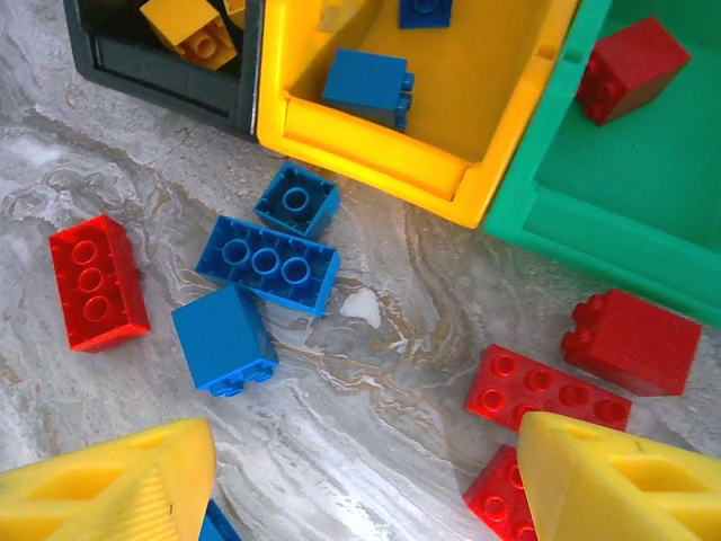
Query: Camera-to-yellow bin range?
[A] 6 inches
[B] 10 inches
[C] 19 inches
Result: B
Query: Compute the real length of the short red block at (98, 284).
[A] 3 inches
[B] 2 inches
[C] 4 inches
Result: A
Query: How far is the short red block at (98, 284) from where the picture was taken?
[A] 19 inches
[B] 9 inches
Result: B
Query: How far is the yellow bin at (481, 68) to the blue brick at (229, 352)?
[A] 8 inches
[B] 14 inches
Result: A
